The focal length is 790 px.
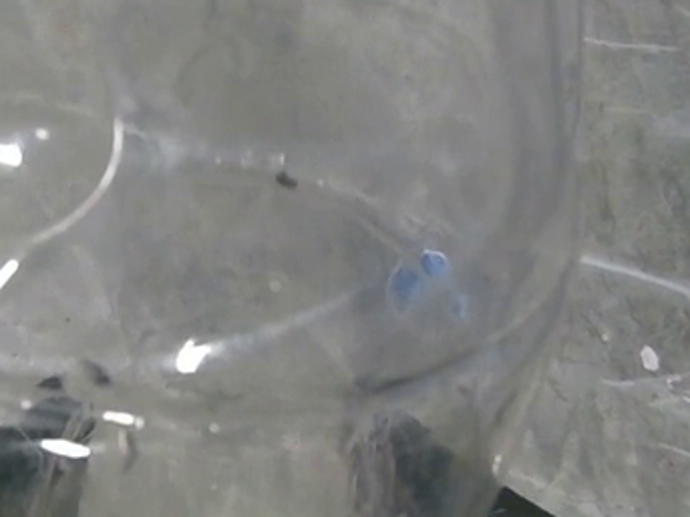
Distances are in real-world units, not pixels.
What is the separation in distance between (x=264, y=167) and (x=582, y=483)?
16.7 cm

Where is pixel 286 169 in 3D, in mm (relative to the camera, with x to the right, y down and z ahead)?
(-24, -35, 316)

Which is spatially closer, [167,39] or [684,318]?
[684,318]

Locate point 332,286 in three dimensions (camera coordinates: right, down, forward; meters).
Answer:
(-0.005, 0.011, 0.302)

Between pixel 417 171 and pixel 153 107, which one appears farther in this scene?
pixel 153 107

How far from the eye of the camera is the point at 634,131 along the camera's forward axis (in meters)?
0.286

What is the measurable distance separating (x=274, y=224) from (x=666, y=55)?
0.493 ft

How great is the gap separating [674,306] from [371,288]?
103 millimetres

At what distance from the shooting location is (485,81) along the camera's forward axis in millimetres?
300

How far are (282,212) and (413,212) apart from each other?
0.170 feet

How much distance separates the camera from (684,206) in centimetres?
27.9

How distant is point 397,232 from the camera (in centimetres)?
29.8

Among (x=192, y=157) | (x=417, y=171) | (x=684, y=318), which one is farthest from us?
(x=192, y=157)

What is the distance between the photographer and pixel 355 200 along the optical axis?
0.306 m

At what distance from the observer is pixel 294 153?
31.6 centimetres

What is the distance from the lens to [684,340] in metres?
0.273

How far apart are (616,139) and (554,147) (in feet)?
0.067

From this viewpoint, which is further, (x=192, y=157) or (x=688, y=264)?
(x=192, y=157)

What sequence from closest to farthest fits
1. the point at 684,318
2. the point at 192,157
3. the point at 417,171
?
1. the point at 684,318
2. the point at 417,171
3. the point at 192,157

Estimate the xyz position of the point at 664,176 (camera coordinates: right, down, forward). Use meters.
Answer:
(0.107, -0.027, 0.282)

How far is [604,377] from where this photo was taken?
10.93 inches

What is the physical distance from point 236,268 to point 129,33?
0.119 m

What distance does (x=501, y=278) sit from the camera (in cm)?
29.2
